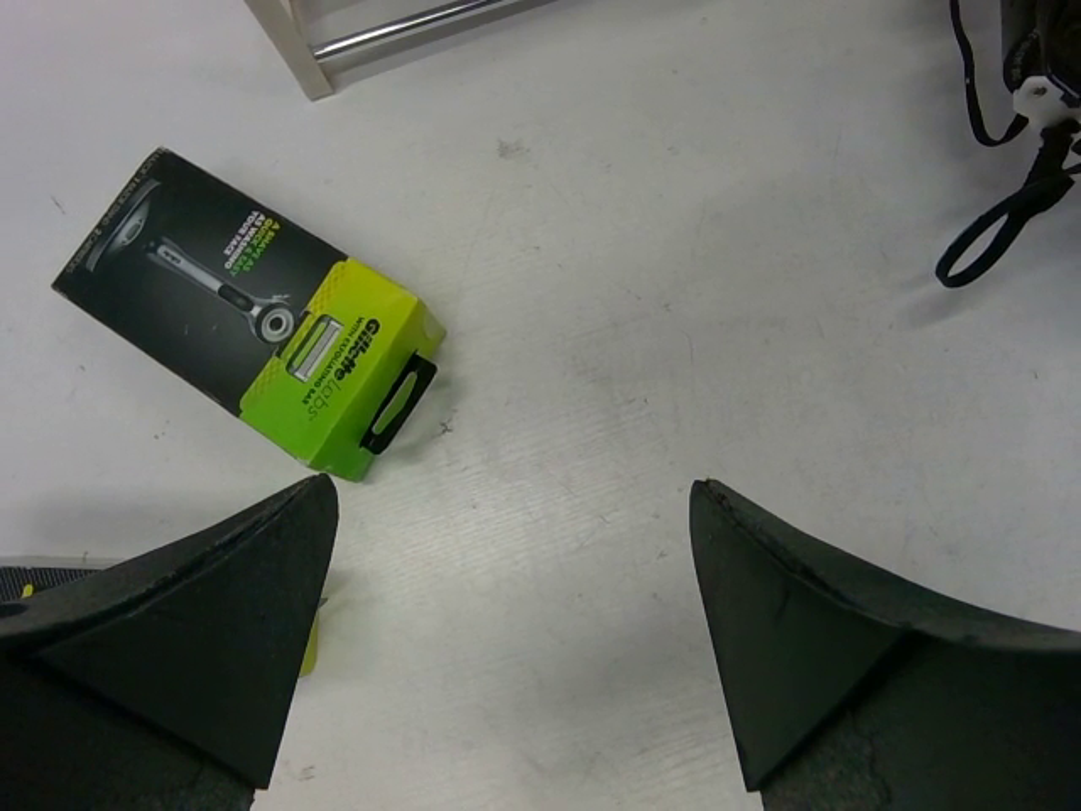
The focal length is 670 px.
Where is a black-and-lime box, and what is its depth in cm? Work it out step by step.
Pixel: (287, 330)
Endpoints: (202, 391), (310, 235)
Size in the image = sqrt((310 - 202)**2 + (391 - 235)**2) = 190 px
Actual size ~ 9.4 cm
Distance = focal length * actual size / size in the image = 670 * 9.4 / 190 = 33.1 cm
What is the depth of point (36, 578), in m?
0.268
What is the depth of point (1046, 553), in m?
0.312
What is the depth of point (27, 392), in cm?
39.7
